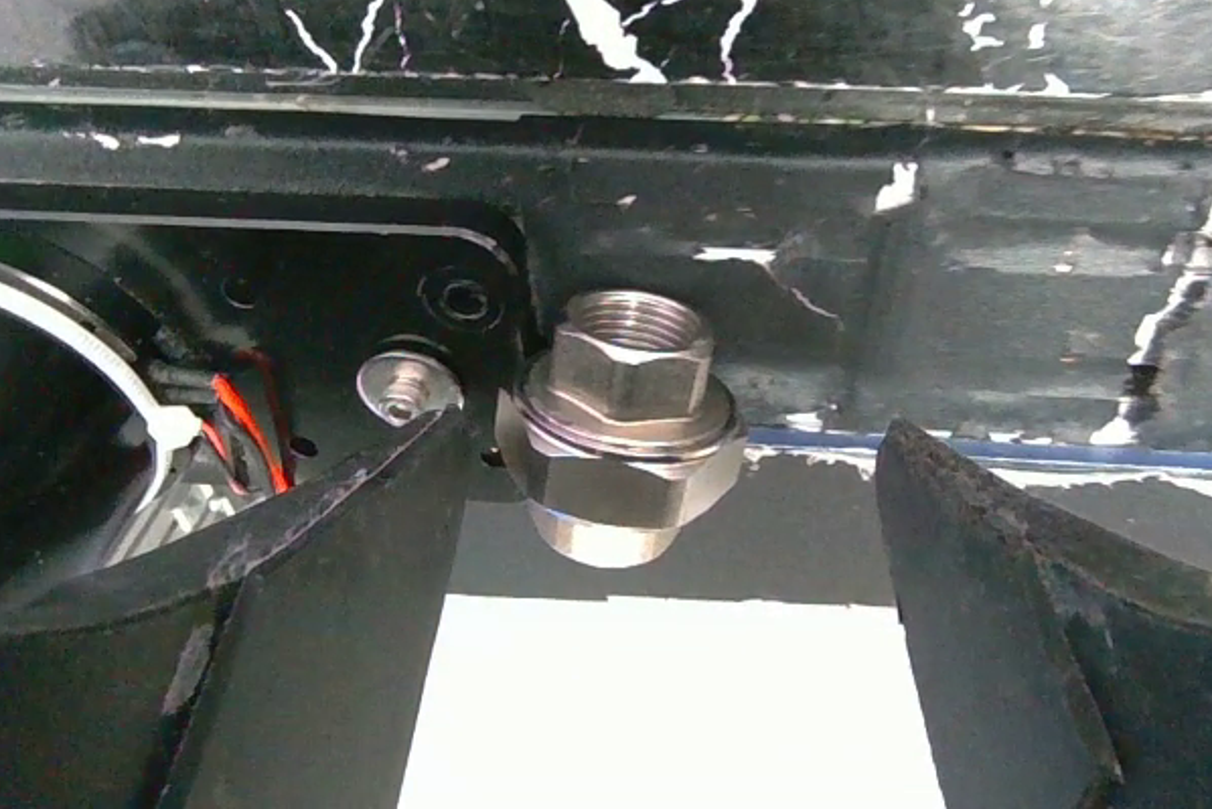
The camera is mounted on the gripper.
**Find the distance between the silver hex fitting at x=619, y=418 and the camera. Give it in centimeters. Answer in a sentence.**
Seen from the camera, the silver hex fitting at x=619, y=418 lies at a depth of 13.8 centimeters.

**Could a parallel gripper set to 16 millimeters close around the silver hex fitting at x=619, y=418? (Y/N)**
N

